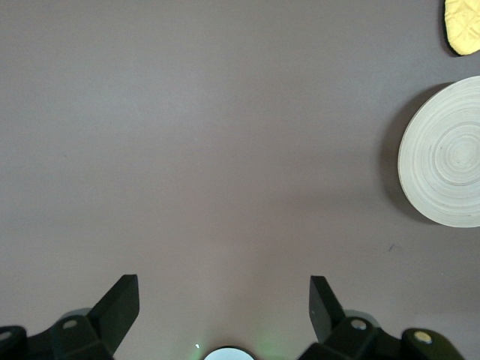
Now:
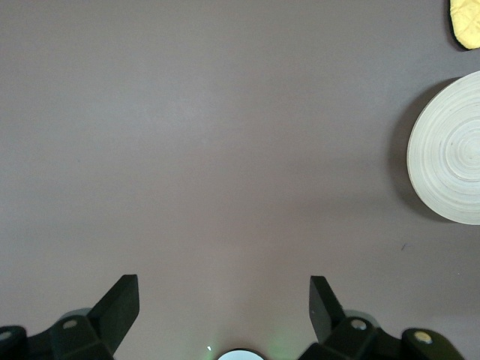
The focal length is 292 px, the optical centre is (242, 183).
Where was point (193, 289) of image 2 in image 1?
[182, 288]
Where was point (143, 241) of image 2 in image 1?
[132, 239]
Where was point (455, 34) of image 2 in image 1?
[448, 39]
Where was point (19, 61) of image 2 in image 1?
out of view
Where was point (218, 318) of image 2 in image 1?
[207, 316]
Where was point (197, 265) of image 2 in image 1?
[187, 263]
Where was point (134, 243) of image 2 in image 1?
[122, 241]
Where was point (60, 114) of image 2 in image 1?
[44, 106]
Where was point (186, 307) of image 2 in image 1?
[175, 306]
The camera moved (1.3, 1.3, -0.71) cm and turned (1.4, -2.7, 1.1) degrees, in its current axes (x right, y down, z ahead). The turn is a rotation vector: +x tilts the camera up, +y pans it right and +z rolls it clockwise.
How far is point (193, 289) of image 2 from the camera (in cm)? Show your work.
Match in image 1: (182, 288)
Lens distortion: small
Without the rotation = (182, 288) rotated by (-1.4, 2.7, -1.1) degrees = (198, 296)
Parallax in y = 296 - 289 = 7 px, too small to triangulate
Estimated depth: about 68.7 cm
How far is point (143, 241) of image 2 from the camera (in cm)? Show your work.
Match in image 1: (132, 239)
Lens distortion: small
Without the rotation = (132, 239) rotated by (-1.4, 2.7, -1.1) degrees = (148, 247)
Parallax in y = 247 - 241 = 6 px, too small to triangulate
Estimated depth: about 67.3 cm
